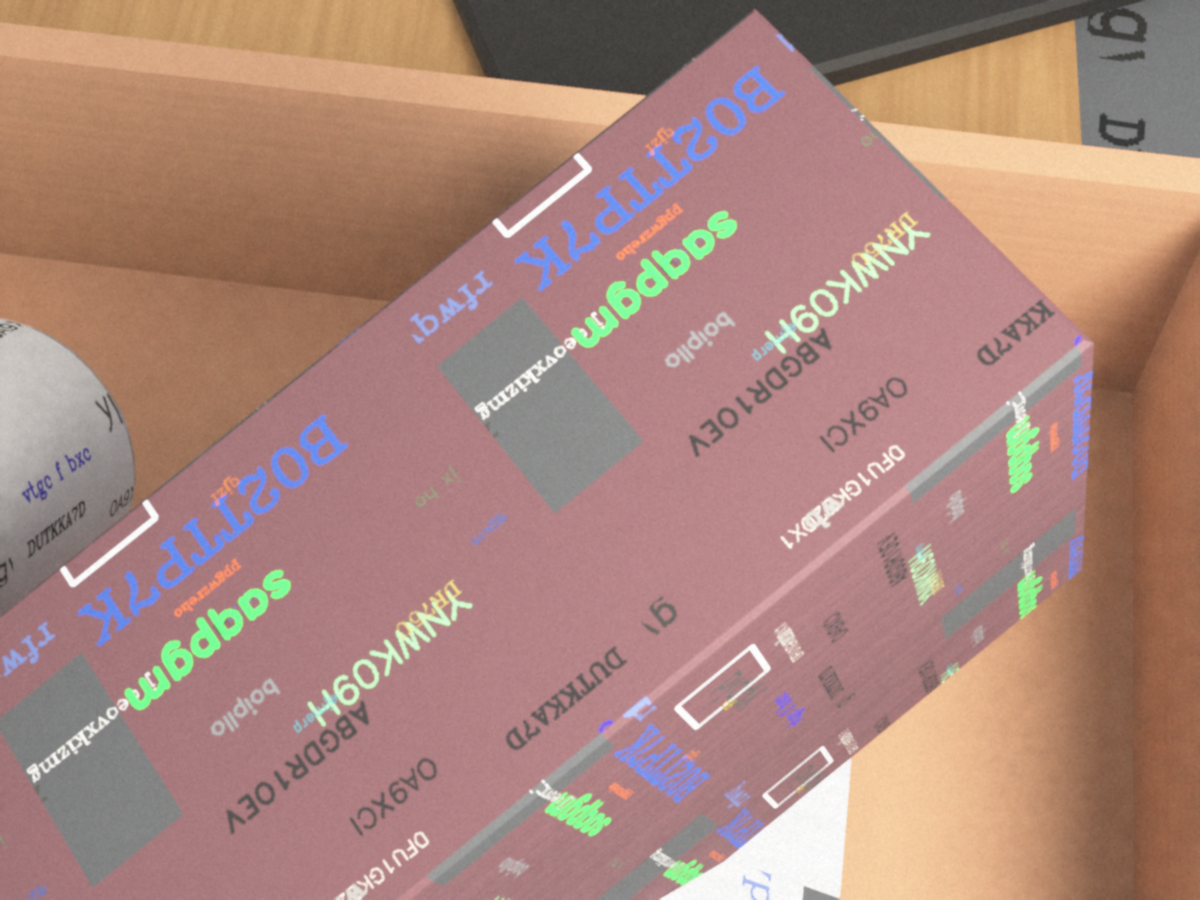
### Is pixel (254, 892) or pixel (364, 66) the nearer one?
Pixel (254, 892)

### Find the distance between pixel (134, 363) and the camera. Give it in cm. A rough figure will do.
42 centimetres

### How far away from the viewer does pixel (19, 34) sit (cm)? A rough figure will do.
38 centimetres

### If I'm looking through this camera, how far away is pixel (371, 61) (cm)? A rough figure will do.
48 centimetres

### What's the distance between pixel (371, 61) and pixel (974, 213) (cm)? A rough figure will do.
18 centimetres

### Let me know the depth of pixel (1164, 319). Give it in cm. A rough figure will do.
39 centimetres

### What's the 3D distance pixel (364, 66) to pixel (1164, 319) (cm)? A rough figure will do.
18 centimetres

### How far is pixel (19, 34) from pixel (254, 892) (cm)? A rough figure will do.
24 centimetres

